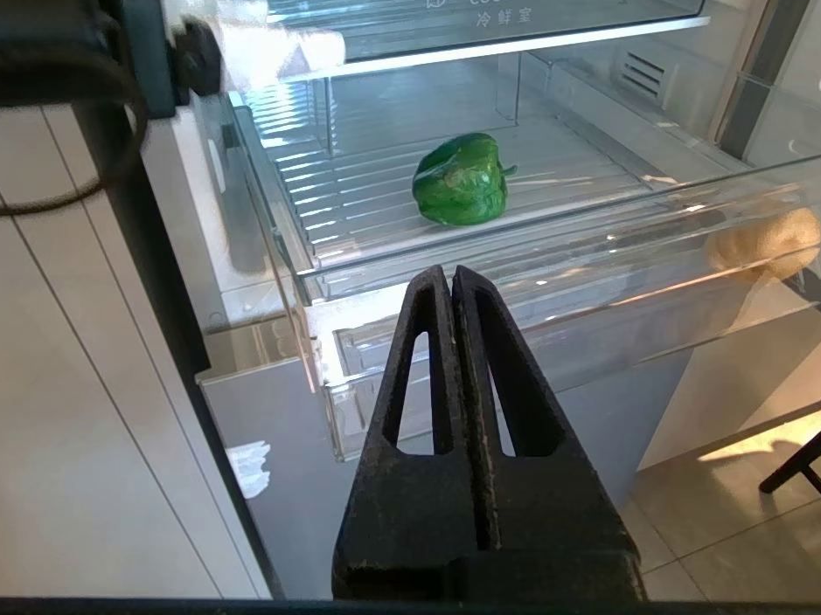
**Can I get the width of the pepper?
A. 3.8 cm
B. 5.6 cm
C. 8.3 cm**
C

